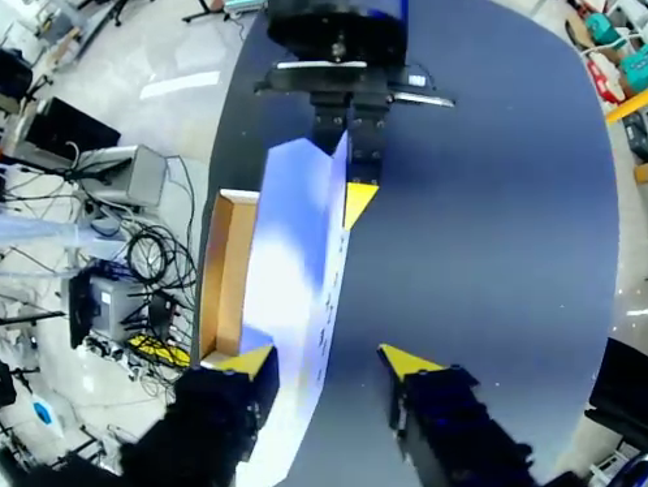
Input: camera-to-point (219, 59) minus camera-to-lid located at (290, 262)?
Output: 103.2 centimetres
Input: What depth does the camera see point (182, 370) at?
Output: 107.3 centimetres
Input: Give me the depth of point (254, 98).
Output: 32.4 centimetres
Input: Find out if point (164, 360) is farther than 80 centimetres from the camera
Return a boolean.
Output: True
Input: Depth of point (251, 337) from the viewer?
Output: 12.9 centimetres
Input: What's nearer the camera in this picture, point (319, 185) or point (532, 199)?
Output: Point (319, 185)
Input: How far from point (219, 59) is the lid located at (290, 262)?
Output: 155.1 centimetres
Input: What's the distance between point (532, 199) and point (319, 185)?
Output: 33.9 centimetres
